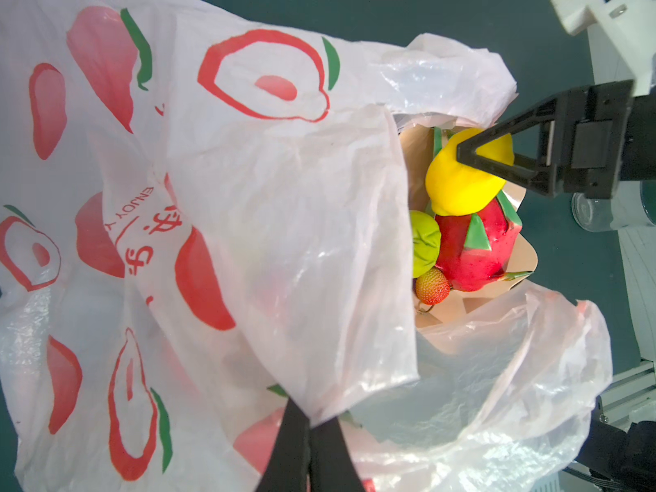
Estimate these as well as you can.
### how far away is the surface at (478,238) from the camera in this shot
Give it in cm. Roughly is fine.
Approximately 30 cm.

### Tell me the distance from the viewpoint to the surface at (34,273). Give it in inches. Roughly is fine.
I'd say 7 in.

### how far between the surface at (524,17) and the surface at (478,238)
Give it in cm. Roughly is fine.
49 cm or so.

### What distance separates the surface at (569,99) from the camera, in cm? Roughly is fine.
20 cm.

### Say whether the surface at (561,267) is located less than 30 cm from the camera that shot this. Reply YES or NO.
NO

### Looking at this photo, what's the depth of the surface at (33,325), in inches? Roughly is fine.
Around 7 in.

